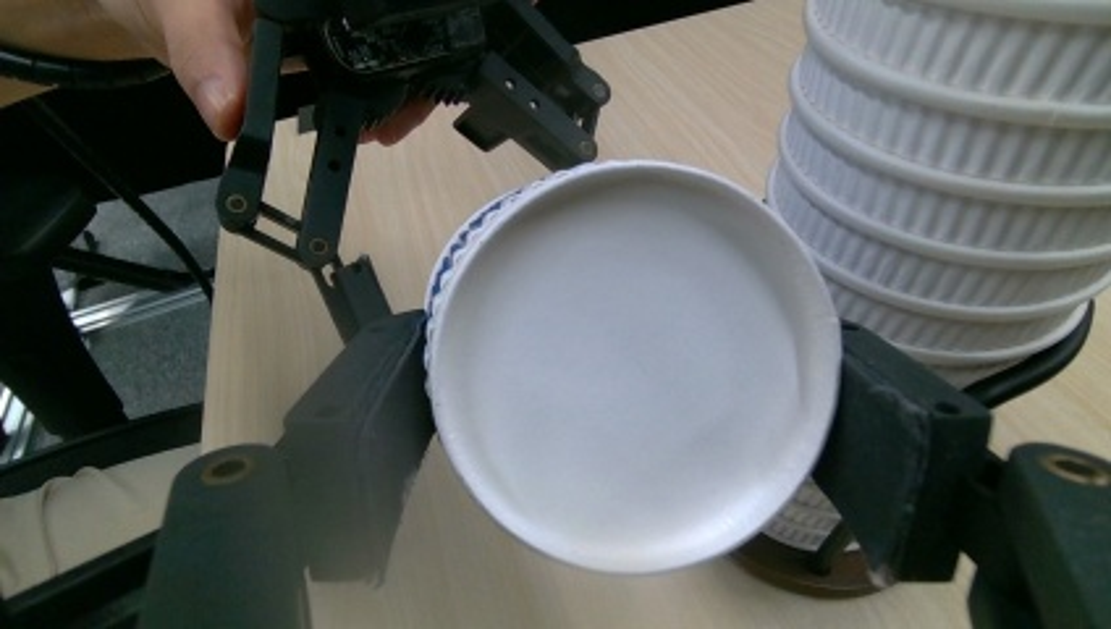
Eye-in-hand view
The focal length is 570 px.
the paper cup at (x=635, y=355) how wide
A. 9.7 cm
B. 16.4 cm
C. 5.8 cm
C
